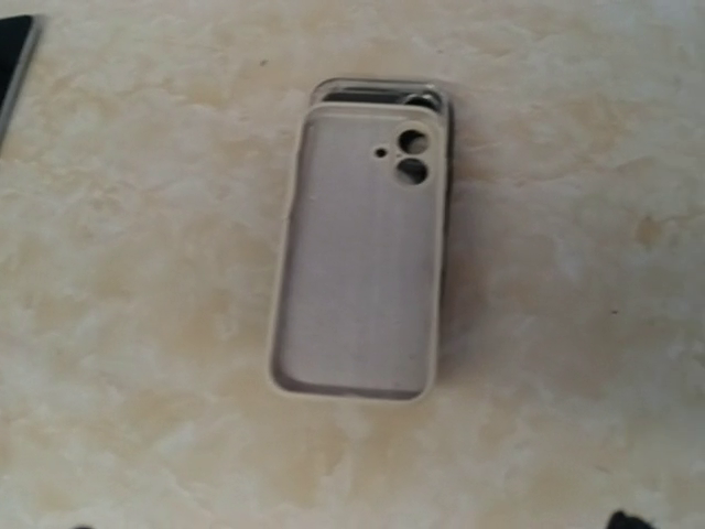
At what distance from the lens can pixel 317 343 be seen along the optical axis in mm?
250

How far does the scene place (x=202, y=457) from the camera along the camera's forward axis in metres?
0.263

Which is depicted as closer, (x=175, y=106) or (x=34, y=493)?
(x=34, y=493)

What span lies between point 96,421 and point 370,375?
147 millimetres

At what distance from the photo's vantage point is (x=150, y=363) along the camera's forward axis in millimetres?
282

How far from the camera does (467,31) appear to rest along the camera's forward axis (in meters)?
0.342

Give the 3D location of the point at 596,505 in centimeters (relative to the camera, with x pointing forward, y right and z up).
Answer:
(24.4, 12.0, -11.5)

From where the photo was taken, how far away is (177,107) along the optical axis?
33.6 cm

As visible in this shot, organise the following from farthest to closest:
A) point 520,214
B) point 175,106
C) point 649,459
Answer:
point 175,106 > point 520,214 > point 649,459

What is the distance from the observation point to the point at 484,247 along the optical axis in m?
0.291

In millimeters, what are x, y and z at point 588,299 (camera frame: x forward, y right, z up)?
(278, 126, -18)

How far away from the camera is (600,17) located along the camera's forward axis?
1.121 feet

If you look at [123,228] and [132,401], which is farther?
[123,228]

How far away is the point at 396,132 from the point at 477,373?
0.129 meters

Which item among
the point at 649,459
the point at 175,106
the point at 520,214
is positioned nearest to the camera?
the point at 649,459

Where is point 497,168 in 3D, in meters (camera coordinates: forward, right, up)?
(0.307, 0.084, 0.054)

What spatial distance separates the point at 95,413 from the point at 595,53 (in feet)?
1.201

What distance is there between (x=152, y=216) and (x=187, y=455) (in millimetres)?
134

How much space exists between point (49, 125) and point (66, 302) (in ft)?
0.421

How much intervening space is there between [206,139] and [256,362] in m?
0.138

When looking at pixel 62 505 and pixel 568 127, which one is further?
pixel 568 127

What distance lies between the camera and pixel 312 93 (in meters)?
0.333

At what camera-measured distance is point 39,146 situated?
13.19 inches
